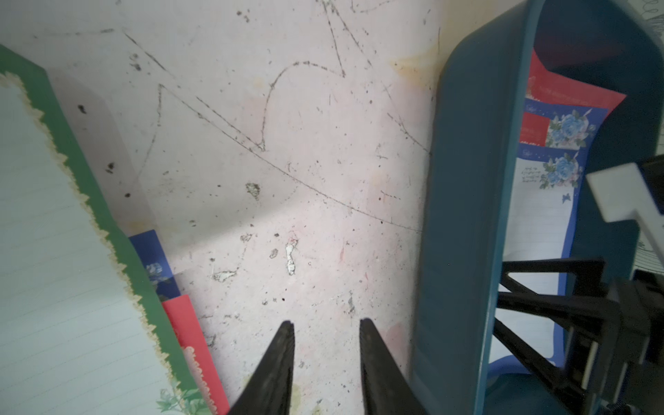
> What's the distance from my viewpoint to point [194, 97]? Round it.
12 centimetres
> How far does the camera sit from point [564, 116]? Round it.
25 centimetres
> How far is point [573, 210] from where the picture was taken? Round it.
27 centimetres
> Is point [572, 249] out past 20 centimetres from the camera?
yes
